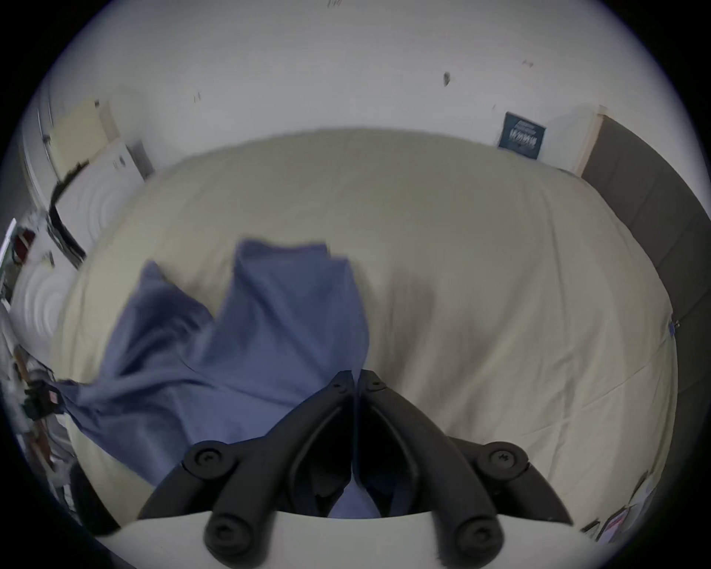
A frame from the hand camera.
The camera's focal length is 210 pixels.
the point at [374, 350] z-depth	167 mm
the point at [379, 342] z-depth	170 mm
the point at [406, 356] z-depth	162 mm
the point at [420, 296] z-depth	190 mm
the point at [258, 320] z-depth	180 mm
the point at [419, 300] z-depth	188 mm
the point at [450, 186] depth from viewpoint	296 mm
